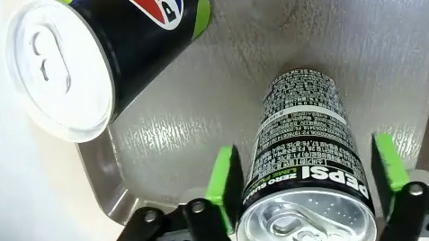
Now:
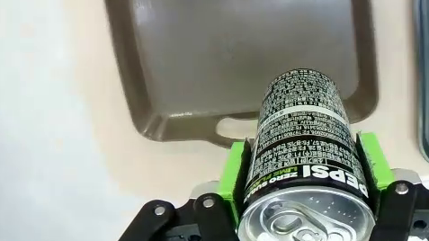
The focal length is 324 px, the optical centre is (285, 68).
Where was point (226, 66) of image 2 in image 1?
hidden
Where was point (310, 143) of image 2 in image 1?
on the gripper
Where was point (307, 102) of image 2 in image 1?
moved
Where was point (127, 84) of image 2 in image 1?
[89, 160]
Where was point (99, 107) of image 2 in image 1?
[54, 162]
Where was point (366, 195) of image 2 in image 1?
on the gripper
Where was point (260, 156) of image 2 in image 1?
on the gripper
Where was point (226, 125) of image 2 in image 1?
hidden
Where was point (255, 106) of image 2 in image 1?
hidden
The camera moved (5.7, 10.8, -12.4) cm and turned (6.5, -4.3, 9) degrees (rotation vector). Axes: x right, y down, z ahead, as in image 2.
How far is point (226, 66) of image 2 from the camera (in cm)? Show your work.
In image 1: hidden, so can't triangulate
Depth ~ 36.1 cm
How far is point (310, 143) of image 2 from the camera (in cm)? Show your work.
In image 1: it moves with the camera, so can't triangulate
Depth ~ 11.8 cm
